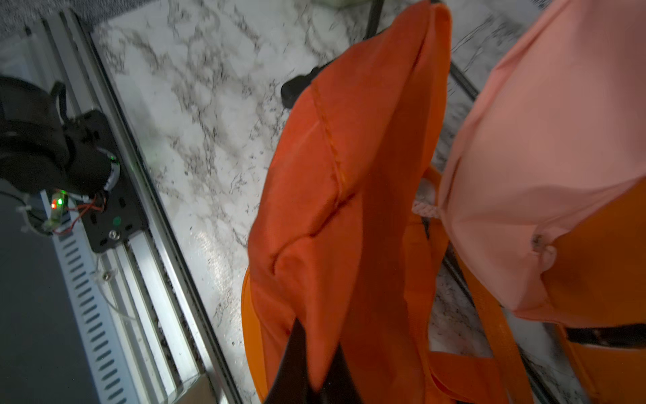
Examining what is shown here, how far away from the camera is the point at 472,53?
390 mm

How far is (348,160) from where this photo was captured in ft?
0.248

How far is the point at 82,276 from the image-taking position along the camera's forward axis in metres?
0.292

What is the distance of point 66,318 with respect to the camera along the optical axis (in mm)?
281

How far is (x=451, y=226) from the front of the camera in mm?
234

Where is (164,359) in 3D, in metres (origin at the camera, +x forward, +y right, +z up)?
(0.272, -0.183, -0.183)

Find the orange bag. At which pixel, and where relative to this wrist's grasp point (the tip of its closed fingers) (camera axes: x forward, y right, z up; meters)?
(349, 175), offset (-0.020, 0.011, 0.057)

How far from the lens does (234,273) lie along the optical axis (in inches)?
11.69

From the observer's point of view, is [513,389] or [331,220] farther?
[513,389]

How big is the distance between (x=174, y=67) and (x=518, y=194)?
1.575 feet

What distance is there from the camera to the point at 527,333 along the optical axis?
28.7 centimetres

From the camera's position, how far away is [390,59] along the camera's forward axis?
84 millimetres

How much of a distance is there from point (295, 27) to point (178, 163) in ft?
0.951

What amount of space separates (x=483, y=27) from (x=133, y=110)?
1.996 feet

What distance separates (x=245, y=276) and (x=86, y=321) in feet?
0.672

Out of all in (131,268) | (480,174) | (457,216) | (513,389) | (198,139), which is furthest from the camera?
(198,139)

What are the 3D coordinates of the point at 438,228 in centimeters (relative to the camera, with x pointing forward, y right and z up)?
(29.8, 16.3, -3.8)

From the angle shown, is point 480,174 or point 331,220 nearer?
point 331,220
